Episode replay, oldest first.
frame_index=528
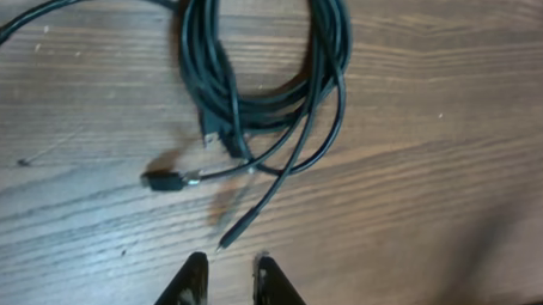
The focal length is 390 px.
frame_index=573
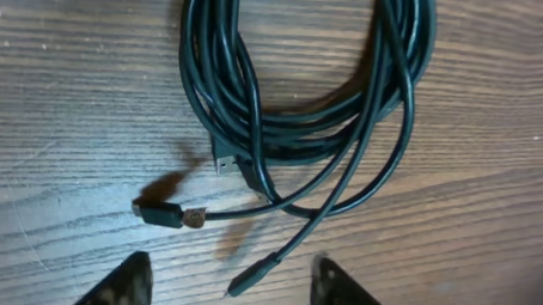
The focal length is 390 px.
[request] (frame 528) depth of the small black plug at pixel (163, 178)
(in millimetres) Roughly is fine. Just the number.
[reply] 235
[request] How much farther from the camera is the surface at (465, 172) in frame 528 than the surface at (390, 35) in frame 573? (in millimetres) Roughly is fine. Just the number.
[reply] 183
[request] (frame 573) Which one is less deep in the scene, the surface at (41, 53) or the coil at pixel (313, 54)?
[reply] surface at (41, 53)
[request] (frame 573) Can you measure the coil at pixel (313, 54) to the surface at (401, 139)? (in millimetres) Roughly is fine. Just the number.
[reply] 56
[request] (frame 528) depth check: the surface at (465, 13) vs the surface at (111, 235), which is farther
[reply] surface at (465, 13)
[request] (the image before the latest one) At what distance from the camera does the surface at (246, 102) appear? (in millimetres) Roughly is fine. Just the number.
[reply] 231
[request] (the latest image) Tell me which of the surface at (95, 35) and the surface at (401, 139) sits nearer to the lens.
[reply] surface at (95, 35)
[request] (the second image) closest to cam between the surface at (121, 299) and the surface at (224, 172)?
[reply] surface at (121, 299)
